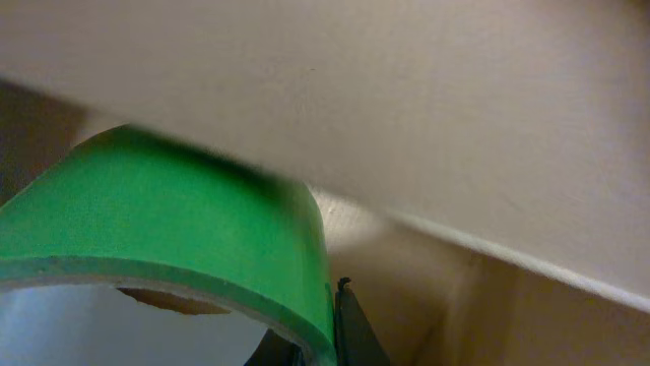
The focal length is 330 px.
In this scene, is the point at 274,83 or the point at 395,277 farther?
the point at 395,277

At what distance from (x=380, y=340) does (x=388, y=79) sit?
174 millimetres

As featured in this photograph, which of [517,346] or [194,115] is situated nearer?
[194,115]

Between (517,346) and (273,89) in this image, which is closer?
(273,89)

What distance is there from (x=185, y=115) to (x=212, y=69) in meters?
0.01

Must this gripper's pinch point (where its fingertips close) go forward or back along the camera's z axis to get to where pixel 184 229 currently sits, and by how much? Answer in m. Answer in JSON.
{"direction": "back", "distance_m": 0.032}

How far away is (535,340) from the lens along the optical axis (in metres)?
0.13

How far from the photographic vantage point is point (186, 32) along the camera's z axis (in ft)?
0.28

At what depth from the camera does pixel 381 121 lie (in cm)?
8.8

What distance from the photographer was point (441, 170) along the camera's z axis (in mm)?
86

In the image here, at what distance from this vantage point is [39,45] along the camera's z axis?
76 mm

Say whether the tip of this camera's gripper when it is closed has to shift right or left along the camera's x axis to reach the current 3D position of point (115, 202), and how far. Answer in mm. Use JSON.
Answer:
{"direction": "left", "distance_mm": 41}

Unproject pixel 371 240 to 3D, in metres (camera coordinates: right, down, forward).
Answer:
(0.028, 0.033, 0.188)

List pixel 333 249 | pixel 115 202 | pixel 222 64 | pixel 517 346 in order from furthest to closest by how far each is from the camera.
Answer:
1. pixel 333 249
2. pixel 517 346
3. pixel 222 64
4. pixel 115 202

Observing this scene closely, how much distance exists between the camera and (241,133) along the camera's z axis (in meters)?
0.08

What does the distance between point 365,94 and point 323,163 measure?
0.03 meters

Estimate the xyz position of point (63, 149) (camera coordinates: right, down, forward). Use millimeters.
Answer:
(-139, -17, 175)

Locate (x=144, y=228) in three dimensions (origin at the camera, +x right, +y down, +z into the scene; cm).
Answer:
(-3.3, 0.9, 6.1)

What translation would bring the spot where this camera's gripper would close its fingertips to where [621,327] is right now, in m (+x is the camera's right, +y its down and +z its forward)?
(0.095, 0.012, 0.009)

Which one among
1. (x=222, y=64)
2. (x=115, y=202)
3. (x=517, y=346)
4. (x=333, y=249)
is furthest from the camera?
(x=333, y=249)

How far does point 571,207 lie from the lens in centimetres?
9.1

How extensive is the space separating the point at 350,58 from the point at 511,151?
53 mm

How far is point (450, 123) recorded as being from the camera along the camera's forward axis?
0.305 ft

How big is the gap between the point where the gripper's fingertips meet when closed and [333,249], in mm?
96

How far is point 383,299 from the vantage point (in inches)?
7.88

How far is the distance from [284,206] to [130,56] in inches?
2.09

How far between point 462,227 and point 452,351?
0.13m
